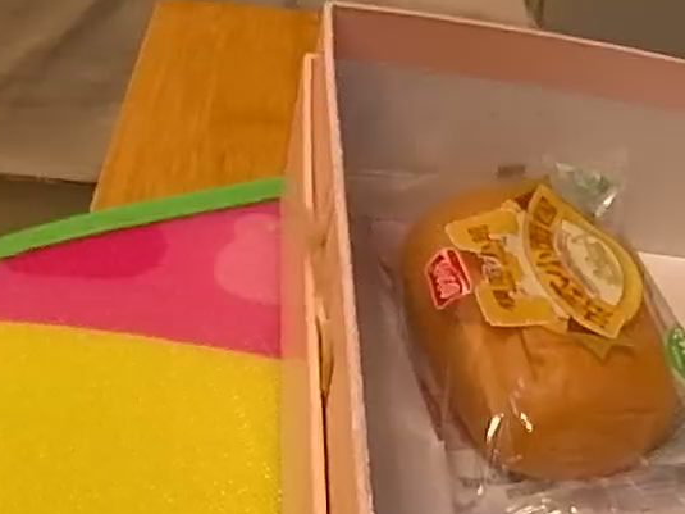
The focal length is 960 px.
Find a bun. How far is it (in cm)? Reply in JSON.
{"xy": [555, 401], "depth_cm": 19.2}
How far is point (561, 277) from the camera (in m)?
0.21
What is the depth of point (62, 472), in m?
0.20
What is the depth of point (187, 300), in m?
0.24
